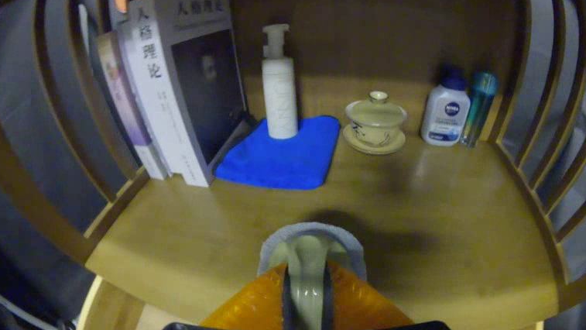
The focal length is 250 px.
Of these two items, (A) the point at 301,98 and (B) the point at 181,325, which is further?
(A) the point at 301,98

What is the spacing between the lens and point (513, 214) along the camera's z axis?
21.0 centimetres

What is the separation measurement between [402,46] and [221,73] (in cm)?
25.0

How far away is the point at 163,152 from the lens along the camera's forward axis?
0.946 feet

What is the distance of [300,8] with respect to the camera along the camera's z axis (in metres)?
0.273

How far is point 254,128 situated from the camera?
38.2 cm

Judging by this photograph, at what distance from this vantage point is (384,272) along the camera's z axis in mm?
192

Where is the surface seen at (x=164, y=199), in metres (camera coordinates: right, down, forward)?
(-0.168, 0.050, 0.291)

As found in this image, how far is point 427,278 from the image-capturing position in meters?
0.177

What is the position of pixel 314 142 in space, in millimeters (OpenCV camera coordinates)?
(30, -37, 346)

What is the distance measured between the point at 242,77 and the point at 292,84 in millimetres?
94

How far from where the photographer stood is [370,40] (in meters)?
0.287

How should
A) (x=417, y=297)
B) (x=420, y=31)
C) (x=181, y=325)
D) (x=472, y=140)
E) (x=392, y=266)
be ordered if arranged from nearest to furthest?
(x=181, y=325), (x=417, y=297), (x=392, y=266), (x=420, y=31), (x=472, y=140)

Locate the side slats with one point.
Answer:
(570, 115)

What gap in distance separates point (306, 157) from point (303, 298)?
0.220 meters

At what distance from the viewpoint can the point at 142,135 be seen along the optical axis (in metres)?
0.268

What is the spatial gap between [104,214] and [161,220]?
87 mm

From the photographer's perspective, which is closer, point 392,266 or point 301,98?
point 392,266

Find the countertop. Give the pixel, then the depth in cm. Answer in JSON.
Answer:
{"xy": [427, 225], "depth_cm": 22.7}
